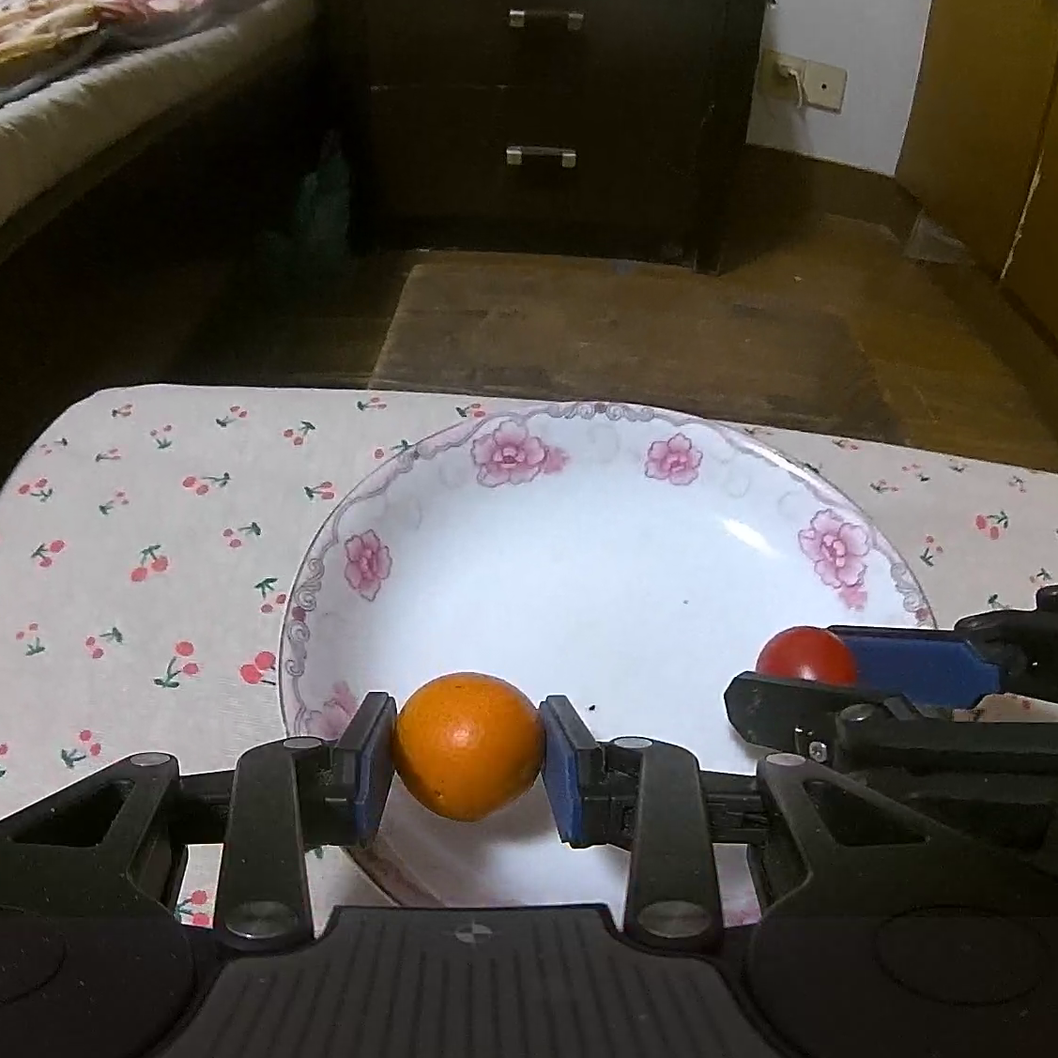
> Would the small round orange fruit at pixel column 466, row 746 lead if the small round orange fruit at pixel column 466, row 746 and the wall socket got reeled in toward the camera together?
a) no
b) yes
b) yes
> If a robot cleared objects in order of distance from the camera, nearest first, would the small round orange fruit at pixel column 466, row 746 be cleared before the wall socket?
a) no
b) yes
b) yes
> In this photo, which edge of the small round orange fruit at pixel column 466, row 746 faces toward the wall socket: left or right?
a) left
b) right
b) right
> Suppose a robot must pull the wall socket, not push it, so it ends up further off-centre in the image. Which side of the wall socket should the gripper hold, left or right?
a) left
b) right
b) right
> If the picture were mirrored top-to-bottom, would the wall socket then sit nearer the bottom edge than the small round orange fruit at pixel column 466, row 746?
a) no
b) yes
b) yes
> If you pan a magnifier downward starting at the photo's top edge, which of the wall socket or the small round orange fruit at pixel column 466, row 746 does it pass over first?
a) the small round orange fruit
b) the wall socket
b) the wall socket
